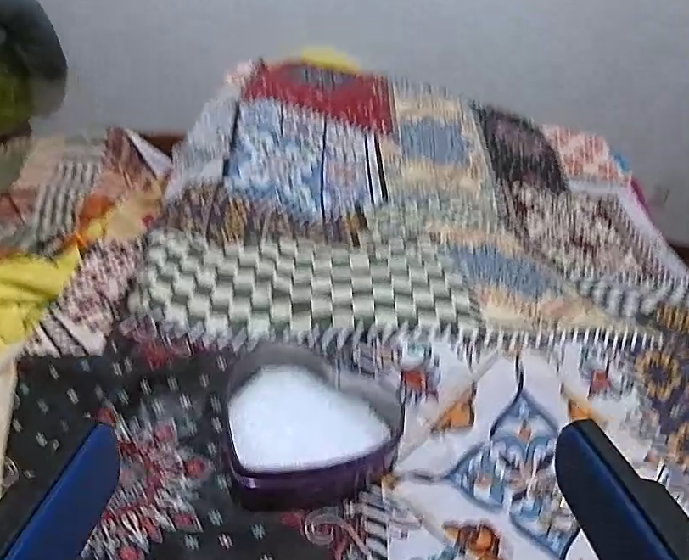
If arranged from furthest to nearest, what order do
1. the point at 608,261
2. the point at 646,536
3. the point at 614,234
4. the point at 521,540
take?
the point at 614,234
the point at 608,261
the point at 521,540
the point at 646,536

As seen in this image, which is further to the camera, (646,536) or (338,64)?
(338,64)

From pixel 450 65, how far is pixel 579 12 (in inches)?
17.95

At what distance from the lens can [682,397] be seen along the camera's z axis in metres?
0.316

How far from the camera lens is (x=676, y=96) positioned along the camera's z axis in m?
1.454

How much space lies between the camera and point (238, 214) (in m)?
0.586

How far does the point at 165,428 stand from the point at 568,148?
2.653ft

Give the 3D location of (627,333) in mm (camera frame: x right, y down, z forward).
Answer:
(224, 42, 370)

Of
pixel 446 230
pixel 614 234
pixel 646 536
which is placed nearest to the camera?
pixel 646 536

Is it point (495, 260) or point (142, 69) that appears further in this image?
point (142, 69)

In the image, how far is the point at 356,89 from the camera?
823 mm

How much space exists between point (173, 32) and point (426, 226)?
126.5cm

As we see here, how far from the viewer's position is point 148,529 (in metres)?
0.218

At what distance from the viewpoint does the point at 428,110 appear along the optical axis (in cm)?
83.3

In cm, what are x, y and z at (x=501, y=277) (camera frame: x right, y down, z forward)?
(13.6, -0.3, 44.0)

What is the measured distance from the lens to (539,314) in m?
0.385

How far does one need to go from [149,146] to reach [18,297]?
0.641 m

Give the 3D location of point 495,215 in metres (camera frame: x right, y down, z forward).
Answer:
(0.206, -0.088, 0.686)

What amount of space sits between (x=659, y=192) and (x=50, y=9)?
2.220 meters

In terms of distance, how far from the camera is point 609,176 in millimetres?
809

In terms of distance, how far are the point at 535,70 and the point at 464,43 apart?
0.244 meters

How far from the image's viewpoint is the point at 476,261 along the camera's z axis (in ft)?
1.518

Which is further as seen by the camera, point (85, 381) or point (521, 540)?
point (85, 381)
